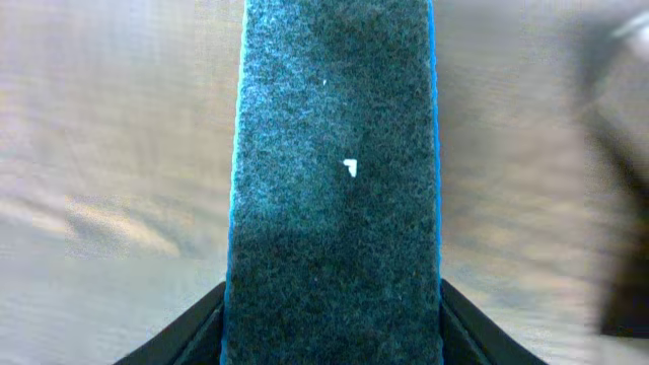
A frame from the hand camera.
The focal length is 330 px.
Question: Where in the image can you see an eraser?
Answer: [335, 183]

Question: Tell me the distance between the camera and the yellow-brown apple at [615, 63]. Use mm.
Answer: The camera can't see the yellow-brown apple from here.

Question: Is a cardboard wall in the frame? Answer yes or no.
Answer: no

